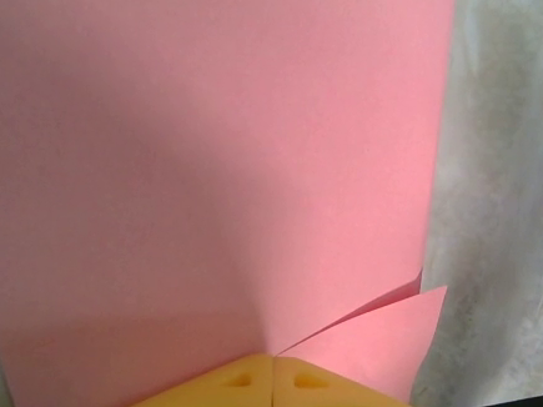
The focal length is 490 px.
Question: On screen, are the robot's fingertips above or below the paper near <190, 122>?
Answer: below

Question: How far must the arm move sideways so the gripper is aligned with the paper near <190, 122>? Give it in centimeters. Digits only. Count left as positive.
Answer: +1.2

